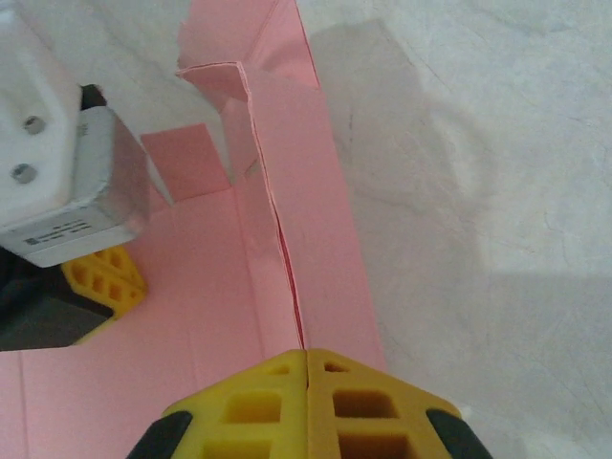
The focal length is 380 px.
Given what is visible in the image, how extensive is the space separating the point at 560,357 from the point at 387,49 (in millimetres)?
199

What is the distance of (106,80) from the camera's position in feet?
0.798

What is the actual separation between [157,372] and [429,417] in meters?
0.181

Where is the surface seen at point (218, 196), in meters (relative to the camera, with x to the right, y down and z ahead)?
(-0.048, -0.020, 0.219)

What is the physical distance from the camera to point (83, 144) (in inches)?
4.38

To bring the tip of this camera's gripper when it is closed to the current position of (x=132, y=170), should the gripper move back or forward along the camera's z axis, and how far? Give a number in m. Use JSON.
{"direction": "forward", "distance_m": 0.031}

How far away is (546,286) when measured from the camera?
199mm

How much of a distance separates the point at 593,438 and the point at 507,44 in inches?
8.64

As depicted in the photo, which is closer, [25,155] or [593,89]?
[25,155]

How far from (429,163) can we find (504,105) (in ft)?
0.184

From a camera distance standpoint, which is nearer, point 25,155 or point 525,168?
point 25,155

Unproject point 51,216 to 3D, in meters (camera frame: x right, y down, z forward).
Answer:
(-0.070, -0.004, 0.104)

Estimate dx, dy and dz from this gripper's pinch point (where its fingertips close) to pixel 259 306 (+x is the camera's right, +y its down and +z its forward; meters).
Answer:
(-0.025, 0.007, 0.114)

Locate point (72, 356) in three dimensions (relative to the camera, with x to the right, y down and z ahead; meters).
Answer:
(-0.125, 0.068, 0.203)

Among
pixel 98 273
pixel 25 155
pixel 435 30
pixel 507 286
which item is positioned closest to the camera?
pixel 25 155

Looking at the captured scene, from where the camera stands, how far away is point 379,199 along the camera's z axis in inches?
8.47

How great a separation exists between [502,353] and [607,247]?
81mm

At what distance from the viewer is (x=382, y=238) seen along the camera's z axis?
21.1cm

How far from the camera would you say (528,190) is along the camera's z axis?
0.208 metres

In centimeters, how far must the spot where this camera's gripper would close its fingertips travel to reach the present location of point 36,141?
10.0

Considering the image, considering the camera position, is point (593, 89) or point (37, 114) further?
point (593, 89)

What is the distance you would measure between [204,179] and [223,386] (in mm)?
155

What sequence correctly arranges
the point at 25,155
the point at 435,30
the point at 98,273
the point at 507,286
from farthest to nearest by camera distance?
the point at 435,30
the point at 507,286
the point at 98,273
the point at 25,155

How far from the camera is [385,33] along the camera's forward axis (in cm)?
23.1

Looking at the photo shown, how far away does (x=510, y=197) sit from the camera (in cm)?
20.9

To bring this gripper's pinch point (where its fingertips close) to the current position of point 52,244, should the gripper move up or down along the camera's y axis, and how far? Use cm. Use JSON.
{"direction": "up", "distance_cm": 3.1}

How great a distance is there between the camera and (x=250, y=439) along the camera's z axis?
0.191ft
